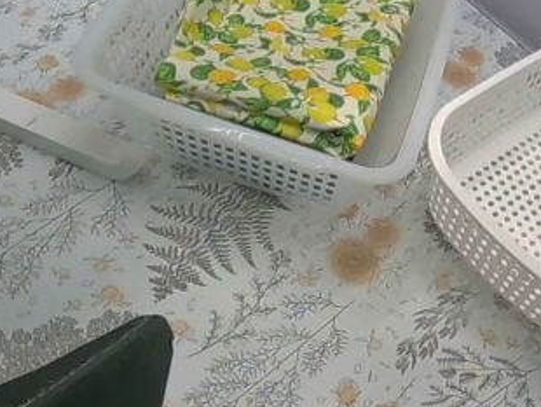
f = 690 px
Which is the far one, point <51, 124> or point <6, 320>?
point <51, 124>

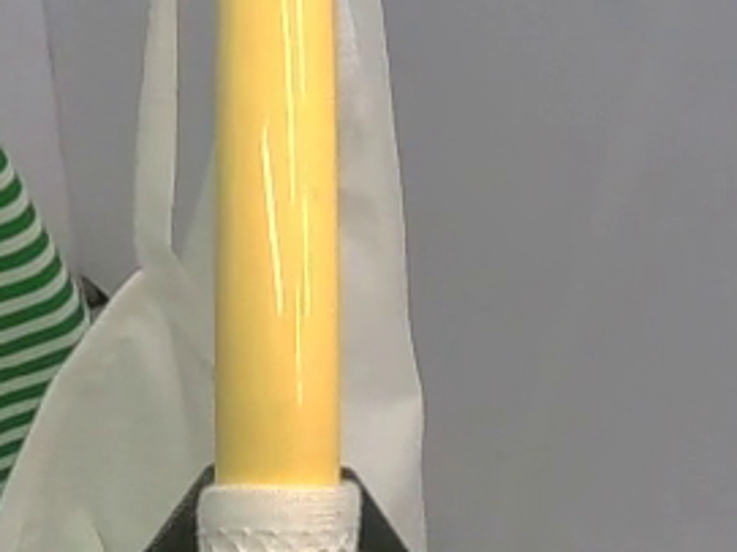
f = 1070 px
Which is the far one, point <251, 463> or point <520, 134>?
point <520, 134>

